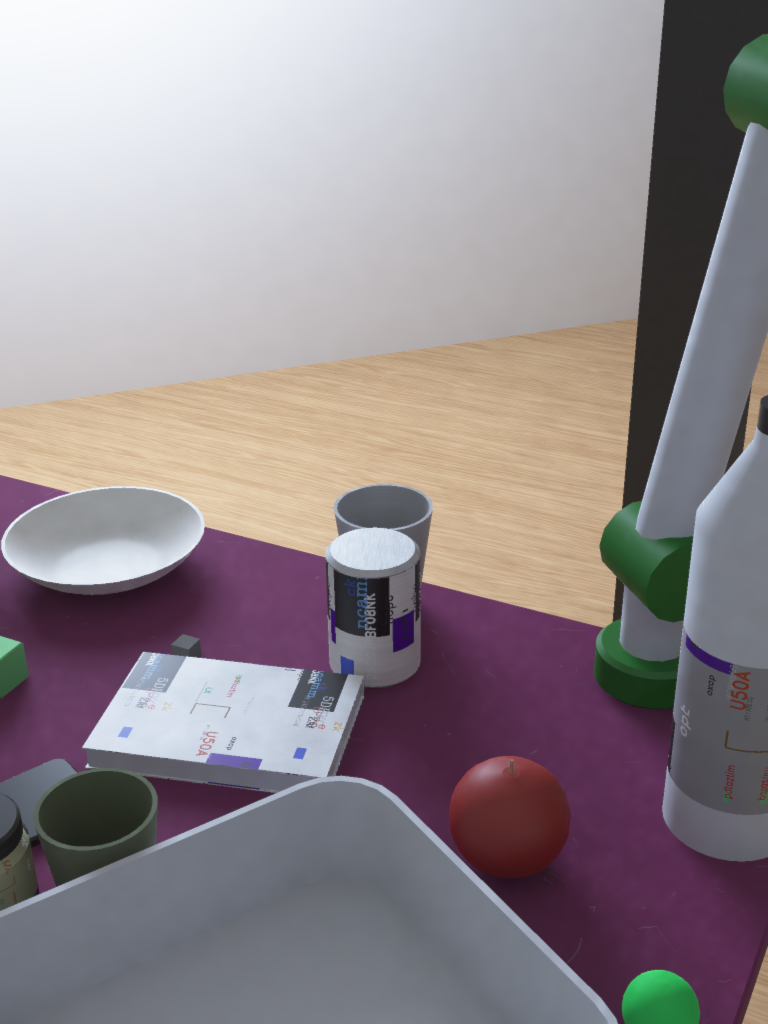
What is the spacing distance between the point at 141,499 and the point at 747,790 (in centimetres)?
66.4

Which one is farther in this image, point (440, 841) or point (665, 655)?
point (665, 655)

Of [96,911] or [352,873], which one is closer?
[96,911]

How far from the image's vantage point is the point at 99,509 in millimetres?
1272

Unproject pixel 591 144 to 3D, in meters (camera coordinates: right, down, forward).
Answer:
(0.637, -1.127, 4.033)

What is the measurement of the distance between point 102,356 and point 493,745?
303.9 cm

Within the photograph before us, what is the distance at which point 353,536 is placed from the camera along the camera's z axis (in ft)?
3.407

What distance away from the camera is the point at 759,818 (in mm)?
854

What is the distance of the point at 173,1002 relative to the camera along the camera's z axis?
0.771 m

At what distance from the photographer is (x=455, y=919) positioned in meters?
0.775

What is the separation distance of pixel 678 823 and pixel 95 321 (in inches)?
123.81

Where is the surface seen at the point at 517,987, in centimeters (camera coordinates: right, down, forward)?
(7.4, 26.5, 73.2)

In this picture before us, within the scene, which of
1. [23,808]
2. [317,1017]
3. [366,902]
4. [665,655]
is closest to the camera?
[317,1017]

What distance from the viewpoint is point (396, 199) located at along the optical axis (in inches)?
153.58

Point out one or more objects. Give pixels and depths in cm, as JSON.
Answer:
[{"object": "bowl", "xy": [103, 539], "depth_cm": 125.4}, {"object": "book", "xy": [227, 723], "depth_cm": 97.7}]

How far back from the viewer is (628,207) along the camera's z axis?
164.36 inches

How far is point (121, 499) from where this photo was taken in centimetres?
127.6

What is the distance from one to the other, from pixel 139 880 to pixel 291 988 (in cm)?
11.1
